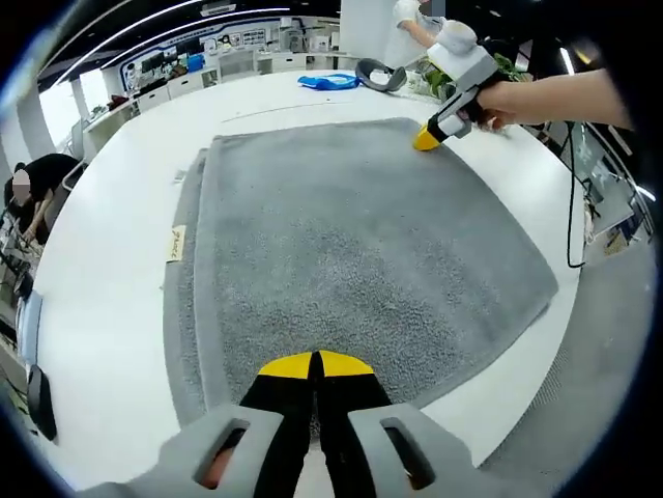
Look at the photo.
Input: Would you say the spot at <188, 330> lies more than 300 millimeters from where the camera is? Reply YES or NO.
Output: NO.
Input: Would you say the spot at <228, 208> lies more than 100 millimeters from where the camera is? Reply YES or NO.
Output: YES.
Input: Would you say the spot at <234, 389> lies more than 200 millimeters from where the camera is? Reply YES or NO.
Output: NO.
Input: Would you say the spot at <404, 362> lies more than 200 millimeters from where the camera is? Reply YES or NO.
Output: NO.
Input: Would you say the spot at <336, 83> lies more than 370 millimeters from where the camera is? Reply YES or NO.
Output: YES.
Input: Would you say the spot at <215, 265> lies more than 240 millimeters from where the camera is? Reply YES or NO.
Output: NO.
